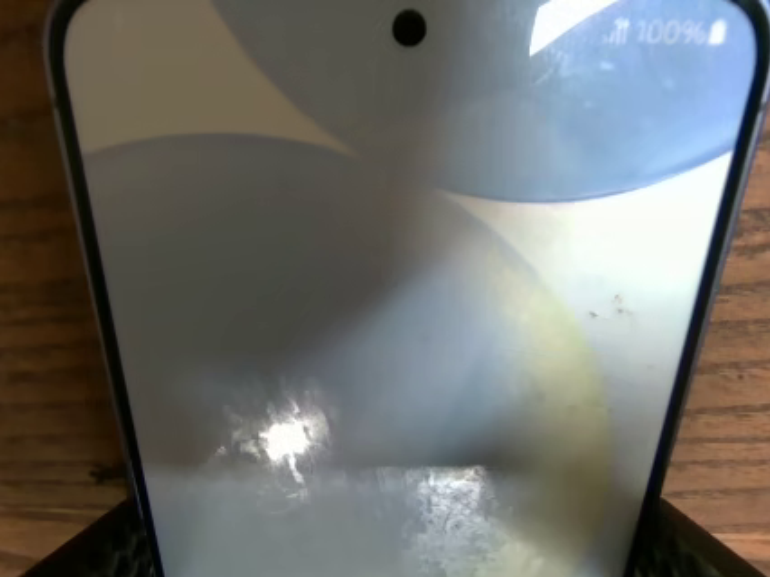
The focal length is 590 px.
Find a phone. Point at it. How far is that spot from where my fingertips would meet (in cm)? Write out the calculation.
Where the fingertips would meet: at (368, 534), depth ≈ 9.5 cm
Phone: at (405, 190), depth ≈ 6.4 cm
Forward = object depth − fingertip depth = 6.4 − 9.5 = -3.1 cm
Right of the fingertips ≈ 0.4 cm
Down from the fingertips ≈ -4.8 cm
Distance = √(forward² + right² + down²) = √((-3.1)² + 0.4² + (-4.8)²) = 5.7 cm
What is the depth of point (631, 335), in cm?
7.1
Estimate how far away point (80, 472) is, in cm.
9.4
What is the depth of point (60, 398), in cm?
8.8
